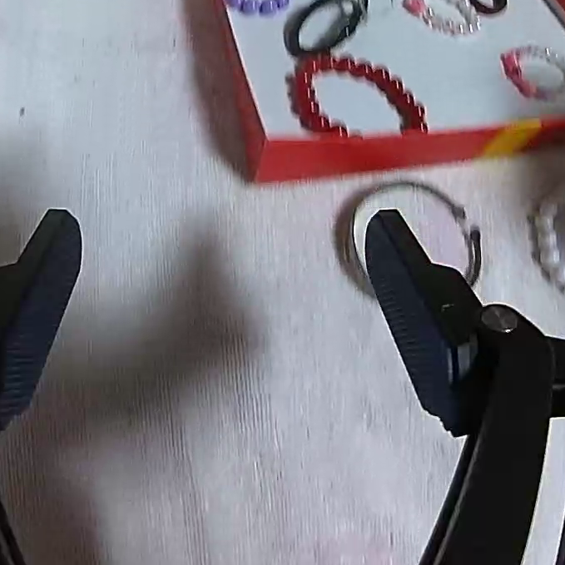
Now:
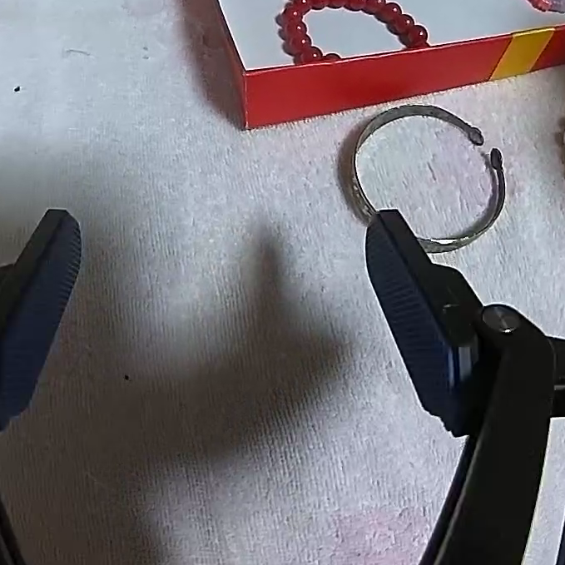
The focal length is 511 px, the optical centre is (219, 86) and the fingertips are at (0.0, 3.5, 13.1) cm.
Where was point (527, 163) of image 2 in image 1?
[501, 241]
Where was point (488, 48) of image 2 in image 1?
[481, 136]
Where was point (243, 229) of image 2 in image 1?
[244, 277]
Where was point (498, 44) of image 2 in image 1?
[490, 133]
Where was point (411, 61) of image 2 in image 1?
[412, 142]
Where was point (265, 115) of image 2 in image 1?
[272, 174]
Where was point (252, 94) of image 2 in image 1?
[265, 155]
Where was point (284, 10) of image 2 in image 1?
[294, 71]
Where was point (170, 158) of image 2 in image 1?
[175, 202]
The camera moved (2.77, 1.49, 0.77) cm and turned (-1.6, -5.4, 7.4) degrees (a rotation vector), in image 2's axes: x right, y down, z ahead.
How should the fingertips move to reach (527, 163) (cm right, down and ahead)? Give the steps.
In image 1: (501, 241)
Lens distortion: too large to triangulate
Depth by eye ≈ 17.9 cm
Right of the camera ≈ 12.5 cm
Down from the camera ≈ 3.1 cm
Offset = (right, down, depth) − fingertips = (12.5, 3.1, 17.9) − (0.0, 3.5, 13.1) = (12.5, -0.4, 4.8) cm
Between the fingers? no
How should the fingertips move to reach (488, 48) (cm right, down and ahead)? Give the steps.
In image 1: (481, 136)
Lens distortion: large, but it mostly cancels out here
With the camera's turn undone = (481, 136) rotated by (1.6, 5.4, -7.4) degrees = (548, 85)
Shift in x = 548 − 488 = 60 px
Pixels from centre = 548 − 219 = 329 px
Depth = (focal length × move right − pixels from centre × move ahead) ÷ shift = (511 × 2.77 − 329 × 0.77) ÷ 60 = (1415.47 − 253.33) ÷ 60 = 1162.14 ÷ 60 = 19.4 cm
Right of the camera ≈ 11.3 cm
Down from the camera ≈ -1.6 cm
Offset = (right, down, depth) − fingertips = (11.3, -1.6, 19.4) − (0.0, 3.5, 13.1) = (11.3, -5.1, 6.3) cm
Between the fingers? no
